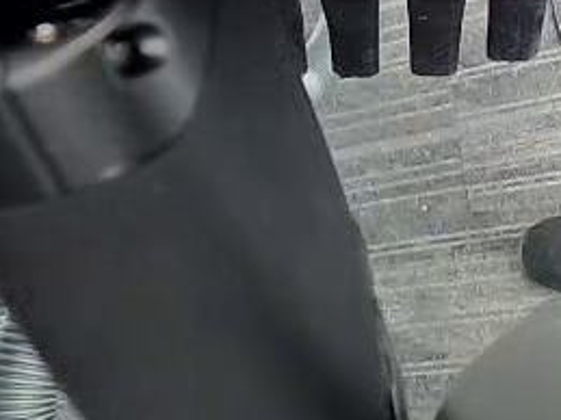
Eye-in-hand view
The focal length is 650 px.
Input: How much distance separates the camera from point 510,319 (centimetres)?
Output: 58.3
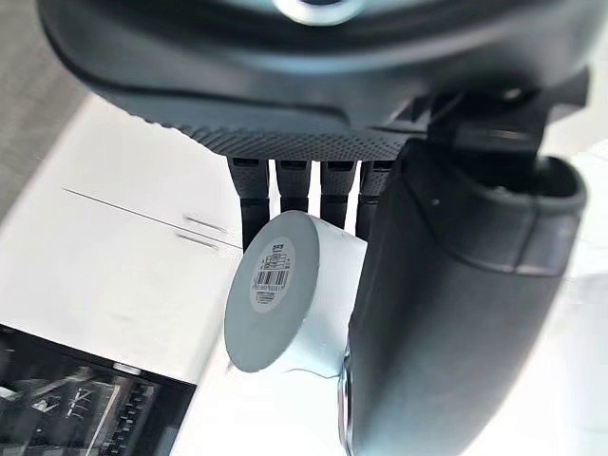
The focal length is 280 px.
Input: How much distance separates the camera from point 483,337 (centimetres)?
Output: 4.8
